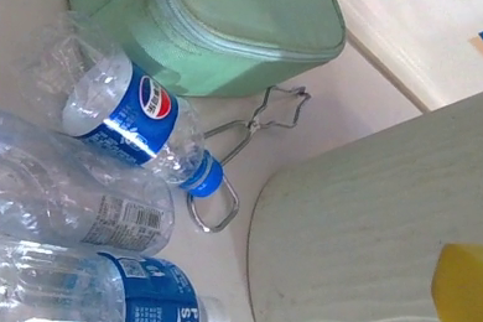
In order to be centred horizontally, the blue-labelled bottle at (x=93, y=320) would have to be shifted to the right.
Moving the blue-labelled bottle at (x=93, y=320) over to the metal clip at (x=253, y=126) requires a horizontal shift in the frame to the right.
the blue-labelled bottle at (x=93, y=320) is the destination; in depth from the camera, the metal clip at (x=253, y=126) goes closer
Looking at the image, the metal clip at (x=253, y=126) is positioned relative to the blue-labelled bottle at (x=93, y=320) in this vertical direction: up.
